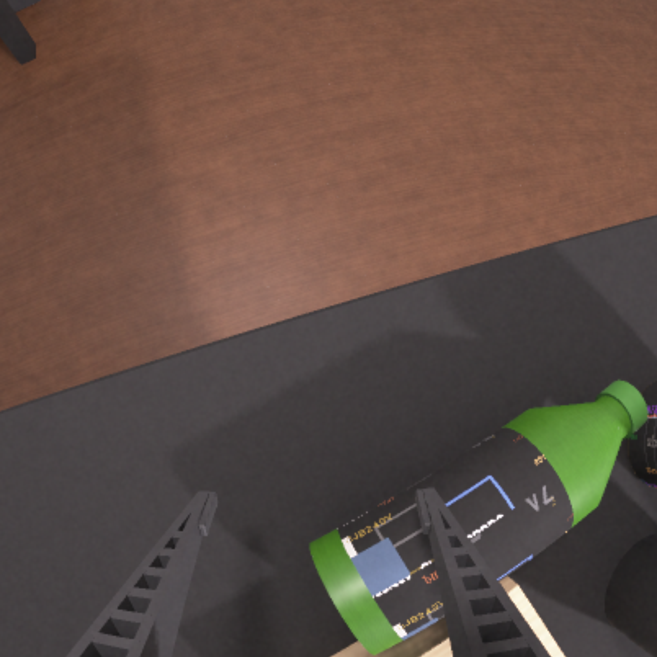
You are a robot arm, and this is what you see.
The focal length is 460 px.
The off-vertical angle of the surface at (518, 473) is 52 degrees.
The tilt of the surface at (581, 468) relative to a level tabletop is 9 degrees.
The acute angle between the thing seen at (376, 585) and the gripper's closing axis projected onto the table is 28 degrees.
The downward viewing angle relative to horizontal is 81 degrees.
